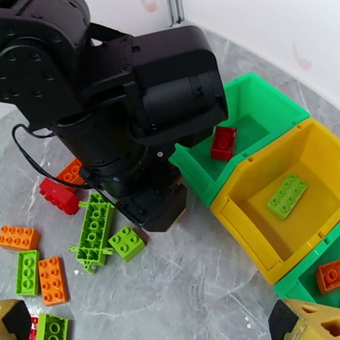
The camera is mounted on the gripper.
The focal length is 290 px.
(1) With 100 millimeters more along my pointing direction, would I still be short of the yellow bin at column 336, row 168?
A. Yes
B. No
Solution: A
